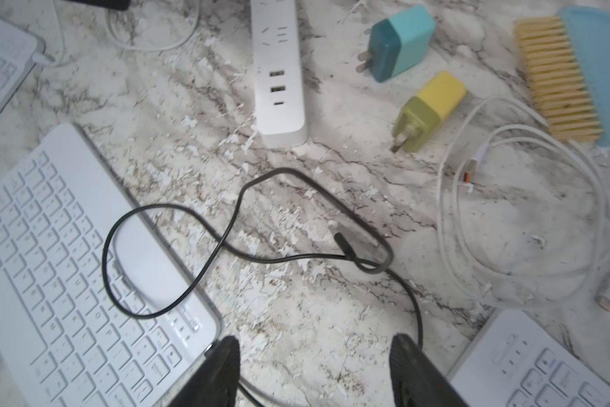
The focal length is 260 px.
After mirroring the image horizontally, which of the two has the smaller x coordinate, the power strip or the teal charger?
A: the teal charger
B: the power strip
A
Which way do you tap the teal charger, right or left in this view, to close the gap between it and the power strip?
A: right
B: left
B
